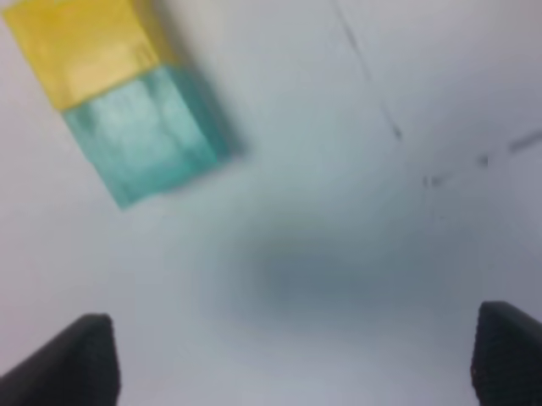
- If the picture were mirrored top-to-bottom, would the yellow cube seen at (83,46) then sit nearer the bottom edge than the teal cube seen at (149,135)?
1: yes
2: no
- 1
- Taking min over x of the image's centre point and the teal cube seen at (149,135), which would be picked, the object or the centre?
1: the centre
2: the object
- 2
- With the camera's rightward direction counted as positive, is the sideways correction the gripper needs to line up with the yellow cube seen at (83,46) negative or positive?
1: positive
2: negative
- 2
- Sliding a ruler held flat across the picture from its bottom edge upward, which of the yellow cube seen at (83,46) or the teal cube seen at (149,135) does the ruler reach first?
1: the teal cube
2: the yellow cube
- 1
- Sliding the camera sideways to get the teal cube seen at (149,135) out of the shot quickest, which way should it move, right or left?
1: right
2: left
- 1
